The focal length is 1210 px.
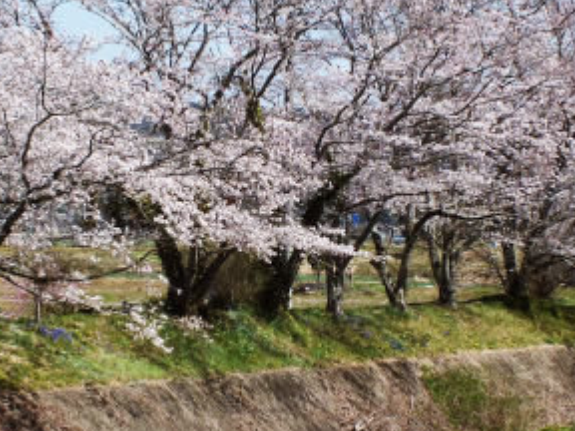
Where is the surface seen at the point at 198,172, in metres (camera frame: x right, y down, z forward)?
(-1.67, -0.81, 22.65)

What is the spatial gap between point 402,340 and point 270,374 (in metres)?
5.73

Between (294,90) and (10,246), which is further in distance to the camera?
(294,90)

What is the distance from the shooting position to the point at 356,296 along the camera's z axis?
4350 centimetres

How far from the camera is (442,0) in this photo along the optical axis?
29.5 metres

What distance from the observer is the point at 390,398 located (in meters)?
26.9

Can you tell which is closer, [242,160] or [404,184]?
[242,160]

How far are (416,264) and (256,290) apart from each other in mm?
31324

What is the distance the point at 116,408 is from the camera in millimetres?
20916

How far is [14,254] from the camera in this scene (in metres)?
23.5

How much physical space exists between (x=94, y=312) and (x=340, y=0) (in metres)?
9.41

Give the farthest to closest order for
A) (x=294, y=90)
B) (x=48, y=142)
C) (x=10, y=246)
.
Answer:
(x=294, y=90)
(x=10, y=246)
(x=48, y=142)

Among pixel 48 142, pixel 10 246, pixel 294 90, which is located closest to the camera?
pixel 48 142

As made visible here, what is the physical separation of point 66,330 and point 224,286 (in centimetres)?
553

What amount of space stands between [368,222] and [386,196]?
128 cm

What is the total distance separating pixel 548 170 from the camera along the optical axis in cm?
3390

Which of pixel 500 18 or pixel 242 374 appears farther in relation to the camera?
pixel 500 18

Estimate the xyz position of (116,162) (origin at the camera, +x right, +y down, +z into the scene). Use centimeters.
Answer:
(-278, -86, 1955)

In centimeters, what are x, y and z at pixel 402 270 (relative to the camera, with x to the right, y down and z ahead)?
(304, 147, 3233)

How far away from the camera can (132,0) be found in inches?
1013

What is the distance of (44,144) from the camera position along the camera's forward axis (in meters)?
19.1

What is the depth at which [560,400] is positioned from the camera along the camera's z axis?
31136mm

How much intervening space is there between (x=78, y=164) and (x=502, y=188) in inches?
640
